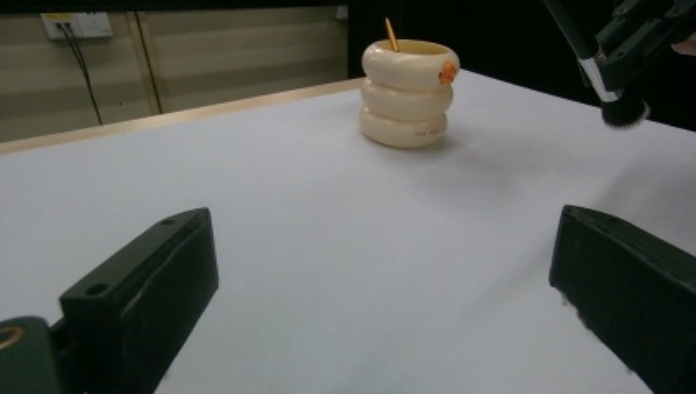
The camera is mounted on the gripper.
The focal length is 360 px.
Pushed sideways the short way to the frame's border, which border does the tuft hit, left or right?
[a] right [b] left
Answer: a
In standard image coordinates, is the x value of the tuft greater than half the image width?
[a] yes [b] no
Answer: a
